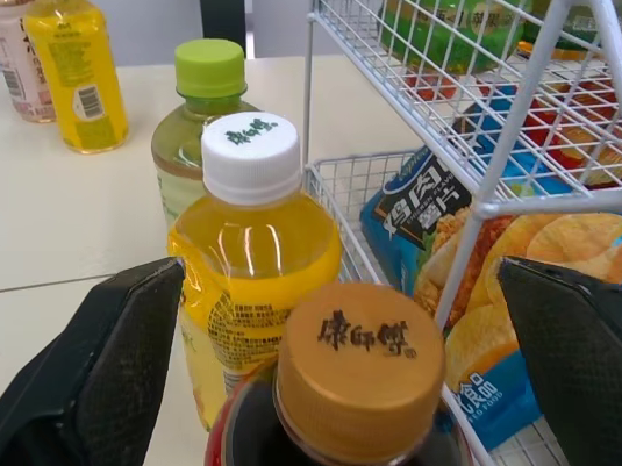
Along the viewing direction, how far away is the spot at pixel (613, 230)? 183 millimetres.
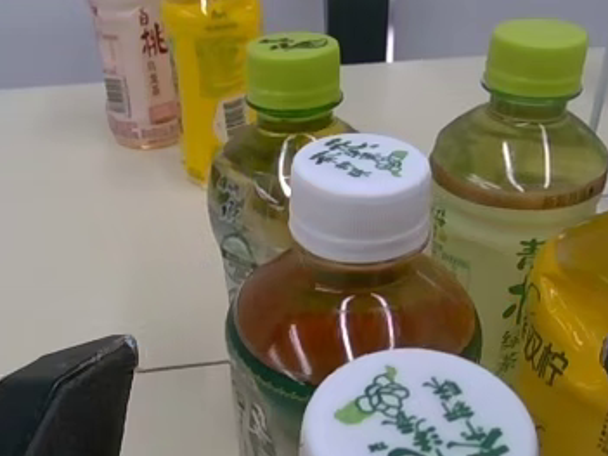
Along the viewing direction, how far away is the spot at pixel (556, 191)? 216 millimetres.
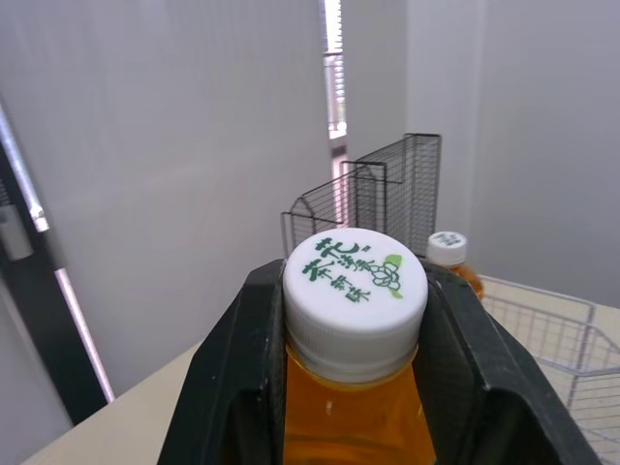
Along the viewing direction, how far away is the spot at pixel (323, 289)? 78 millimetres.
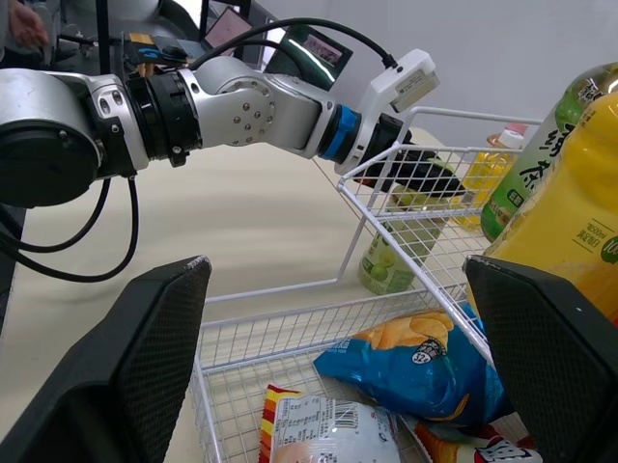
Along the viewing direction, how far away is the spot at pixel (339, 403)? 255 millimetres.
